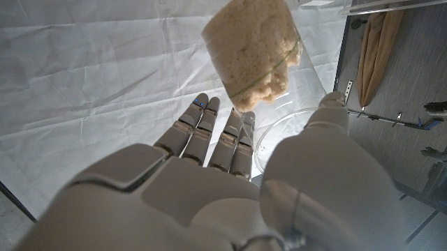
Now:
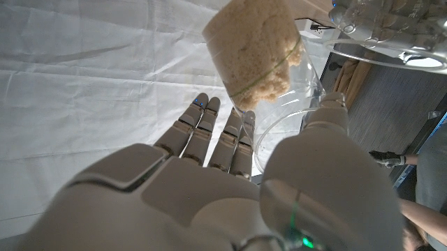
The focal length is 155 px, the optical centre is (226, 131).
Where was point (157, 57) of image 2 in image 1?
[179, 74]
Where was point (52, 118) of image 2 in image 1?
[113, 147]
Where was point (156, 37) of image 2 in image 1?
[175, 57]
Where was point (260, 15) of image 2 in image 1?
moved
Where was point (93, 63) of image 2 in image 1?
[133, 95]
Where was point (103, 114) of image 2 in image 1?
[147, 135]
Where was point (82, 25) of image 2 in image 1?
[119, 67]
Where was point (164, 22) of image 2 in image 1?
[179, 42]
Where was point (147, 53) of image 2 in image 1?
[171, 73]
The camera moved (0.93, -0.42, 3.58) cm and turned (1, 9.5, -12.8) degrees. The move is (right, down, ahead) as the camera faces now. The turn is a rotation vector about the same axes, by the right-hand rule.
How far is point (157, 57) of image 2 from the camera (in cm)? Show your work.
Match in image 1: (179, 74)
Lens distortion: small, but non-square pixels can throw off triangulation
Depth ≈ 53.2 cm
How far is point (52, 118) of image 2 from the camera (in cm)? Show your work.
Match in image 1: (113, 147)
Lens distortion: small
With the camera's turn undone = (113, 147) rotated by (-1, -9.5, 12.8) degrees = (67, 120)
Parallax in x = 67 − 52 = 15 px
Pixels from centre = 67 − 226 = -159 px
Depth = (focal length × move right − pixels from centre × move ahead) / parallax = (155 × 0.93 − (-159) × 3.58) / 15 = (144.15 − (-569.22)) / 15 = 713.37 / 15 = 47.6 cm
